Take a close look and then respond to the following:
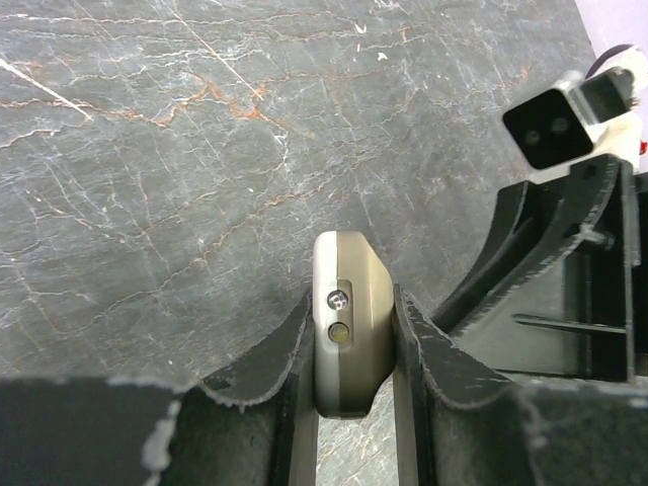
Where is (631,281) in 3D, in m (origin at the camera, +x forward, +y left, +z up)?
(0.167, -0.126, -0.016)

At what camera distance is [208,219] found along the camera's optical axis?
0.696 ft

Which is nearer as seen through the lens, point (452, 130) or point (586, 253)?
point (586, 253)

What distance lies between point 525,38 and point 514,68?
0.074 metres

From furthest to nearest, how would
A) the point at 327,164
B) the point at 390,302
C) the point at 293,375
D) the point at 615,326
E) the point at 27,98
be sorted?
the point at 327,164 → the point at 27,98 → the point at 615,326 → the point at 390,302 → the point at 293,375

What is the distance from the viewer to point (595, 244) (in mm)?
170

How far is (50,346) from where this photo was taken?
166mm

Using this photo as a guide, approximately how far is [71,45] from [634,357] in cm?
27.0

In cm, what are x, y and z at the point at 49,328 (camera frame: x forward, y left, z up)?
(16.7, 9.9, -3.1)

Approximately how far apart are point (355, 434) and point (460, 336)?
106 mm

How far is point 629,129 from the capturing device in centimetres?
20.9

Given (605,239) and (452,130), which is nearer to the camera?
(605,239)

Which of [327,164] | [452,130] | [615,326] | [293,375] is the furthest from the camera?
[452,130]

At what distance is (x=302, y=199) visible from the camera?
245mm

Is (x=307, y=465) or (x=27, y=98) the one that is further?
(x=27, y=98)

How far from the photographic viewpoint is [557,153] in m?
0.228

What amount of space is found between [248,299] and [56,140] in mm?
103

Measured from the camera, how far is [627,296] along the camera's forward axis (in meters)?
0.165

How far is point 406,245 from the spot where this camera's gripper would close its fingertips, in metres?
0.142

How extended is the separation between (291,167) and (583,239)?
15.2 centimetres

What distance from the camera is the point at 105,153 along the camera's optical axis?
19.5cm

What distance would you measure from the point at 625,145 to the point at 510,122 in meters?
0.059

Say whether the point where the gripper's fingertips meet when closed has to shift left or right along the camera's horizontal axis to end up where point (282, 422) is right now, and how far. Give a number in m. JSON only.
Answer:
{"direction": "left", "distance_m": 0.018}

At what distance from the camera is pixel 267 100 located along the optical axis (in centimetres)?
25.1

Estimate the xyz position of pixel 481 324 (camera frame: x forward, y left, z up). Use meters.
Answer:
(0.151, -0.056, -0.029)

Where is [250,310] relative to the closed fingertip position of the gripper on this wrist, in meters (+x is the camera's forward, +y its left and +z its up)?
(0.063, 0.046, -0.012)

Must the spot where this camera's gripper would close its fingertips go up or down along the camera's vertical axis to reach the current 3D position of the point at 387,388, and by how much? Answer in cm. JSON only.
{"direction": "down", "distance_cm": 6.2}
